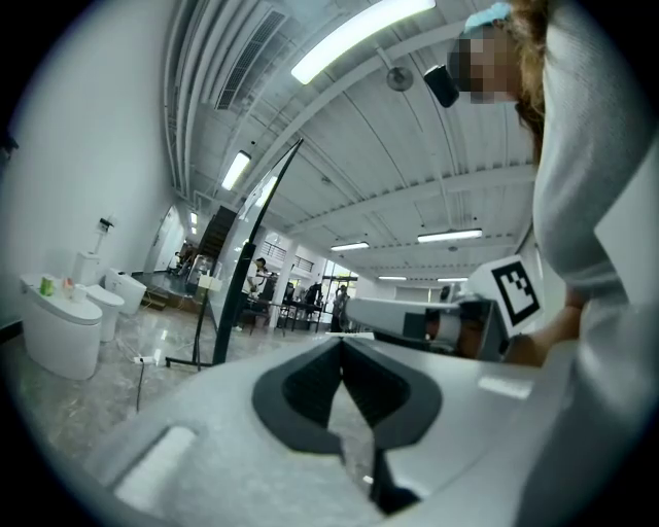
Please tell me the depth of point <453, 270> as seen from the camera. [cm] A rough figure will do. 386
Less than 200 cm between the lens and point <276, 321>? no
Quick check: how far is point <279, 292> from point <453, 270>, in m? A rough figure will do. 4.93
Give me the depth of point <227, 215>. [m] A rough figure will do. 3.52
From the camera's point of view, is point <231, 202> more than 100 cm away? yes
